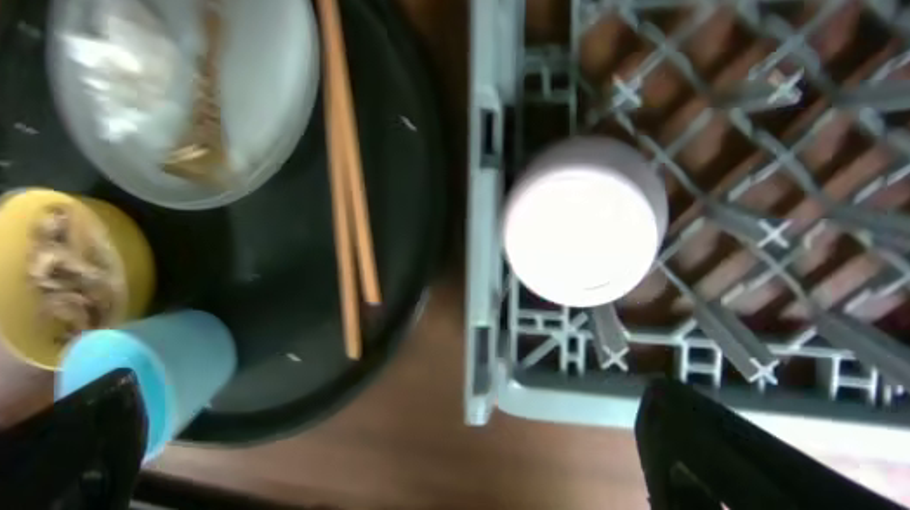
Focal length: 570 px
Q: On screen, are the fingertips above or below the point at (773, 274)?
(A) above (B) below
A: B
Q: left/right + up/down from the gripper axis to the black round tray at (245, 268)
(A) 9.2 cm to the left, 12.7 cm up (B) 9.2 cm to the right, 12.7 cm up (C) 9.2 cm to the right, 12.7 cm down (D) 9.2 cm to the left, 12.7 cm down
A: D
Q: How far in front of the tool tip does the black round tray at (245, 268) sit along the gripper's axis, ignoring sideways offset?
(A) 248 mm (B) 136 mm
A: A
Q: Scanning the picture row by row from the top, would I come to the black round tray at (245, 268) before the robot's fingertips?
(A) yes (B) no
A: A
